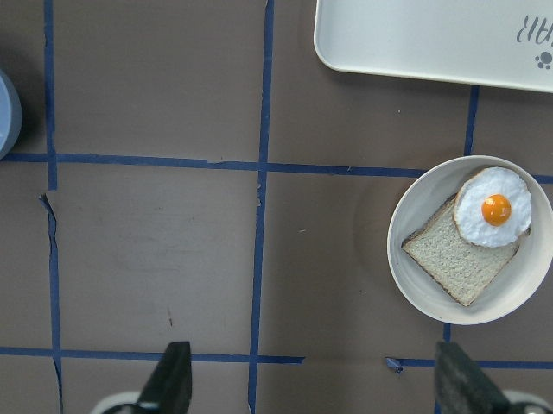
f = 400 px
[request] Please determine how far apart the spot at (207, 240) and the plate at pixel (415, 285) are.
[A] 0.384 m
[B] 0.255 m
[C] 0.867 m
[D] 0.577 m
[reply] [B]
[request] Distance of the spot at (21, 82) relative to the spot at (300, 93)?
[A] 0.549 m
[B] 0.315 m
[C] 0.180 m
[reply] [B]
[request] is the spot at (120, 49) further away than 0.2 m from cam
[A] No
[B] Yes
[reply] [B]
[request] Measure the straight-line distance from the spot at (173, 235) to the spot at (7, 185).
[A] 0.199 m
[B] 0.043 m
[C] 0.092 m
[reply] [A]
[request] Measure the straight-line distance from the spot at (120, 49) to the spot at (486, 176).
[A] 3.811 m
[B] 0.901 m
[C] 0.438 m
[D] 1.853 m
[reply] [C]
